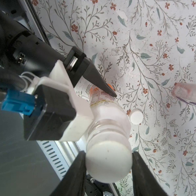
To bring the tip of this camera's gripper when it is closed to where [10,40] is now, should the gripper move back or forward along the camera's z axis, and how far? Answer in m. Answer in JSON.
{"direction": "forward", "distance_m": 0.046}

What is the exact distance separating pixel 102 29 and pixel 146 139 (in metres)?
0.318

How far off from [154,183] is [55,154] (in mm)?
316

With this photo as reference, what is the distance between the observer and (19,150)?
0.315 metres

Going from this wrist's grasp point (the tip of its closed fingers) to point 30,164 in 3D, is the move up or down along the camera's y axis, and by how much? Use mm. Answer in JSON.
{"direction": "down", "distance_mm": 122}

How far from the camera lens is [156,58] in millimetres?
282

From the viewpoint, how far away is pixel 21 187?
1.110 feet

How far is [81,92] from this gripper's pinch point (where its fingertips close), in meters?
0.213

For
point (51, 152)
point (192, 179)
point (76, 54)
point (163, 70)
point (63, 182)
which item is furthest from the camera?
point (192, 179)

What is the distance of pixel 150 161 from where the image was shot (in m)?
0.346

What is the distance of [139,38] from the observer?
0.888 ft

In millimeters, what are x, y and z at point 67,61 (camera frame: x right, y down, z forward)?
(-41, -47, 155)

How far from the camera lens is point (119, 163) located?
0.085 metres

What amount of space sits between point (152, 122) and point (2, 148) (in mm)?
415

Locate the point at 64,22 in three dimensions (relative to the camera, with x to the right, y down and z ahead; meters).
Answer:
(-0.075, -0.162, 0.259)

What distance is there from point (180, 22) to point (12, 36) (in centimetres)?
36.6

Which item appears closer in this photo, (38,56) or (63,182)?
(63,182)

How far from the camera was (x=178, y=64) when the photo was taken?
11.34 inches

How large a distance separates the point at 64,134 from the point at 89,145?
26 mm

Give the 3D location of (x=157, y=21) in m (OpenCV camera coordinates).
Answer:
(0.154, -0.183, 0.264)

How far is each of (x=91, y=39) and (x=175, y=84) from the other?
26.3 centimetres

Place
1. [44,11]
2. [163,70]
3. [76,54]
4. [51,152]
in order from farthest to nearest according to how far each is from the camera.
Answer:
[51,152] > [163,70] > [44,11] > [76,54]

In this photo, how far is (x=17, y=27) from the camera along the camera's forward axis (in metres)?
0.148

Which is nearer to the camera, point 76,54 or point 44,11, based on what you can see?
point 76,54

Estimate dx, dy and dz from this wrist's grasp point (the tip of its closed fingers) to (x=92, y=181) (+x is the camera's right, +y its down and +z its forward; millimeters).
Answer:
(-26, 196, 258)

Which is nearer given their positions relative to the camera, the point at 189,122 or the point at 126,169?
the point at 126,169

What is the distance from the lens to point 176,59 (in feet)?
0.934
